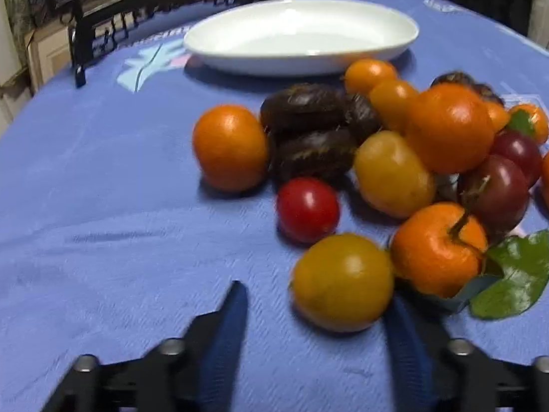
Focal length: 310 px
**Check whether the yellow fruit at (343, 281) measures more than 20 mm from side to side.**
Yep.

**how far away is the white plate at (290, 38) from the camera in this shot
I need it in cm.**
Around 32.5 cm.

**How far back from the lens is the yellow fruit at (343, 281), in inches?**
Around 3.9 in.

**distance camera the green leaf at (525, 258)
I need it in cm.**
Around 13.0 cm.

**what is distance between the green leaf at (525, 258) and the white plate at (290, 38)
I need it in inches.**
Around 13.1 in.

